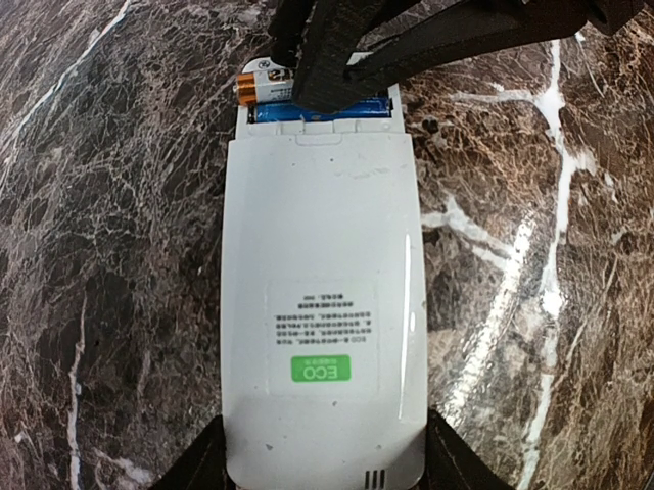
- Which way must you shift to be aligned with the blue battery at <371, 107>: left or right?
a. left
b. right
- b
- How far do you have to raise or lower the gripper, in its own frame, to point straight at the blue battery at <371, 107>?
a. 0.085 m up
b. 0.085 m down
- a
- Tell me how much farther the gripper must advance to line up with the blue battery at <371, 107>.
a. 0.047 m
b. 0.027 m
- a
